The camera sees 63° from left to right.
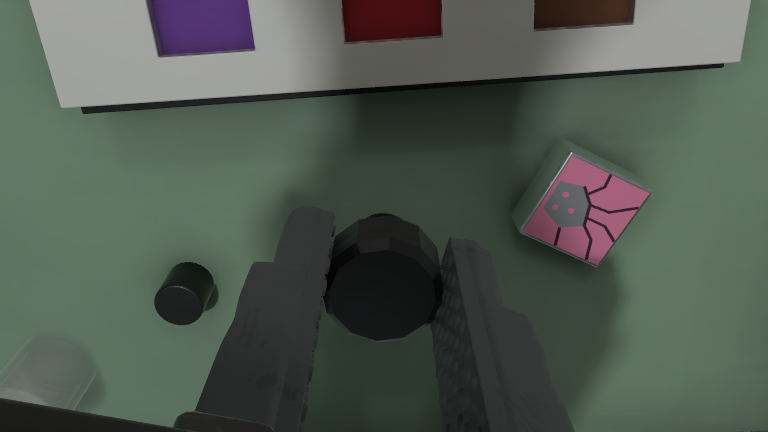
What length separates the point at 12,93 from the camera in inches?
7.85

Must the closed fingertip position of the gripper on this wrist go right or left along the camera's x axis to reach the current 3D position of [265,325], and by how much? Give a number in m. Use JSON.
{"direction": "left", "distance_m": 0.019}

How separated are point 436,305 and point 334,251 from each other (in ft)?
0.09

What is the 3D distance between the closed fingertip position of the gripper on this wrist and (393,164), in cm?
6.5

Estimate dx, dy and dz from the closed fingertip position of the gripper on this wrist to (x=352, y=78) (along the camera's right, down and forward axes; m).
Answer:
(-0.008, -0.048, 0.016)

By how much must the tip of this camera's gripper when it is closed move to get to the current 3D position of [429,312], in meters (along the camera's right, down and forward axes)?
(0.010, 0.011, -0.012)

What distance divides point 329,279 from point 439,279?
2.4 cm

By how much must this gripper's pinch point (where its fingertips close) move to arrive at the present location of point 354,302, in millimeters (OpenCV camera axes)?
(-6, 9, -13)

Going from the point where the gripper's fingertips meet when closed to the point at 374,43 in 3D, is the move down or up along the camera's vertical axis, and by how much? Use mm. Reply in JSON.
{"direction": "up", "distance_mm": 56}

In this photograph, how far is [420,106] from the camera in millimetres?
202

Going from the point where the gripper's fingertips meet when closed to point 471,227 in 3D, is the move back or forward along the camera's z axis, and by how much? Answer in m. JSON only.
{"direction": "forward", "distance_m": 0.068}

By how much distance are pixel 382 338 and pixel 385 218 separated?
0.03 metres

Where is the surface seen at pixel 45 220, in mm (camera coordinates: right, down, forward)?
(-119, 2, 219)

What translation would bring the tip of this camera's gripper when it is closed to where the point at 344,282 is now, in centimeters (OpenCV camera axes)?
(-0.9, 0.4, -1.6)

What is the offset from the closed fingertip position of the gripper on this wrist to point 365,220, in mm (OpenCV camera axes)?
(-4, -10, -9)

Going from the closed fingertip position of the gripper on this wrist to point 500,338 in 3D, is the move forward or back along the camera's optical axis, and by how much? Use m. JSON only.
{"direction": "back", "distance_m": 0.040}

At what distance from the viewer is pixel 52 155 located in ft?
0.68

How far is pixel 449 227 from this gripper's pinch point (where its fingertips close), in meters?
0.07

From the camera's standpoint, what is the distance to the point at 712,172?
0.696ft

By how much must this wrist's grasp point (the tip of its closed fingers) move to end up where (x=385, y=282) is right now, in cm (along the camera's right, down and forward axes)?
(0.0, 0.4, -1.6)
